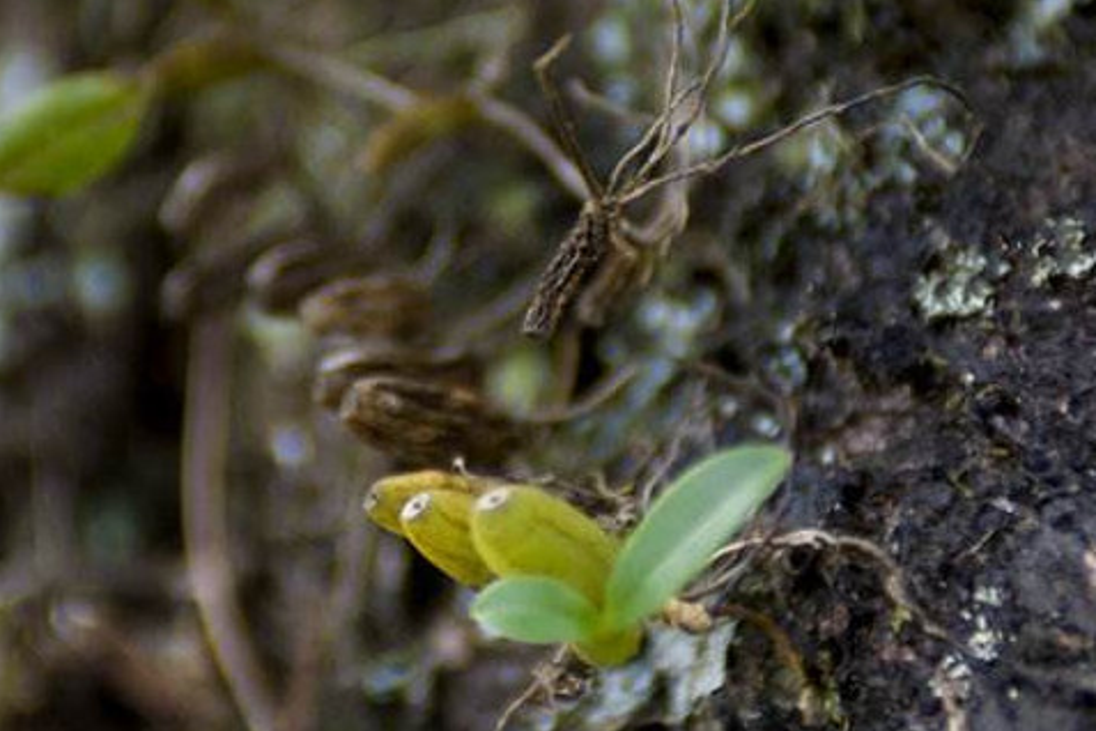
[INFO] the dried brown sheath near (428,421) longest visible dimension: 1.9 centimetres
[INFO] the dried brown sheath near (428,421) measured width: 0.9 centimetres
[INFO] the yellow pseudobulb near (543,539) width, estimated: 0.7 centimetres
